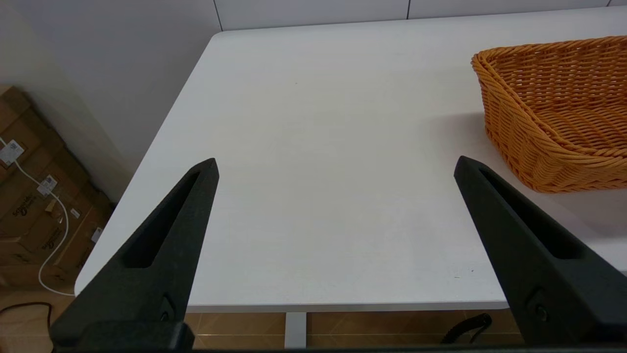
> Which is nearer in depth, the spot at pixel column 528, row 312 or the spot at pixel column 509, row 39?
the spot at pixel column 528, row 312
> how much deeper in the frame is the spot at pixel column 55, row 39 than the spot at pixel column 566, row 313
599 mm
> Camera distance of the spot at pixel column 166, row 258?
77 mm
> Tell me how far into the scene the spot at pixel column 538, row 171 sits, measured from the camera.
316 mm
